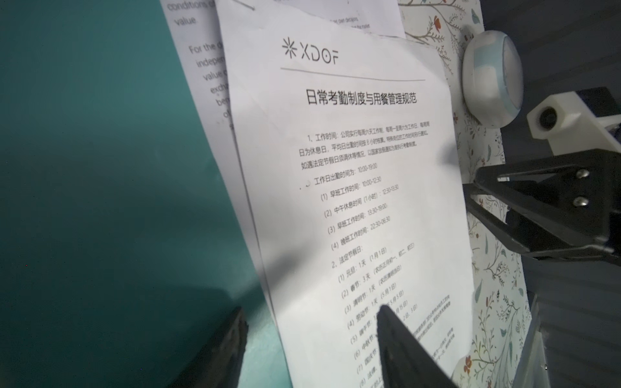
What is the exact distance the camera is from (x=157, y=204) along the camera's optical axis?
83mm

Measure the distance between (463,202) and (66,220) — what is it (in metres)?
0.310

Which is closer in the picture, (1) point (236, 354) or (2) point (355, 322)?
(1) point (236, 354)

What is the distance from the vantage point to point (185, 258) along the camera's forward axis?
0.087 m

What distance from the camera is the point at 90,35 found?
2.89 inches

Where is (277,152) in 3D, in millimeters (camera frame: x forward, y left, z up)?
(113, 18, 20)

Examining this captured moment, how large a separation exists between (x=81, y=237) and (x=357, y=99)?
0.504 feet

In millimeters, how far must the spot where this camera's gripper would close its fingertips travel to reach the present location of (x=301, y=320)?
27

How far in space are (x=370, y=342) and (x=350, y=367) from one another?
2.1 centimetres

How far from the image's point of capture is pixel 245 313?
0.100 meters

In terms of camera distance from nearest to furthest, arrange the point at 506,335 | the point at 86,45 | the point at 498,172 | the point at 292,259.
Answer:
the point at 86,45, the point at 292,259, the point at 498,172, the point at 506,335

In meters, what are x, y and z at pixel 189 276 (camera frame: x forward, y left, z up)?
(0.088, 0.049, -0.031)

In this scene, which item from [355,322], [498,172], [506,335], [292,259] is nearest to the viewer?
[292,259]

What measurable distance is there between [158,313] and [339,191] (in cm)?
10.3

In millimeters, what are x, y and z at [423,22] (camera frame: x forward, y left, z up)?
(217, -113, 160)

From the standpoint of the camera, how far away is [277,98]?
0.114 m

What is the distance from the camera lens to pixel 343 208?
139 millimetres

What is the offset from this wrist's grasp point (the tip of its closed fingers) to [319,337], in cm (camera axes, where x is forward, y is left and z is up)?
(3.0, -0.6, -2.5)

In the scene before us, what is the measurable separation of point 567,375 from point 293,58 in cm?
77.0

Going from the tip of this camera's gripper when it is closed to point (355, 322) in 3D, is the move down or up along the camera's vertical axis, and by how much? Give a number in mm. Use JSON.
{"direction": "down", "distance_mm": 27}

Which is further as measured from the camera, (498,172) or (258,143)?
(498,172)

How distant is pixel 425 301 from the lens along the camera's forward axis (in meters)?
0.192

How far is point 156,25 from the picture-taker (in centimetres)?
8.4

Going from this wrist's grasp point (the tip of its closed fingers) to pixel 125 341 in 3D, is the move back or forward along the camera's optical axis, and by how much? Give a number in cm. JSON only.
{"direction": "back", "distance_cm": 1.9}

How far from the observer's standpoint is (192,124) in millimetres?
90

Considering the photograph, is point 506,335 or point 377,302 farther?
point 506,335

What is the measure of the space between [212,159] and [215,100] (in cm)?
2.4
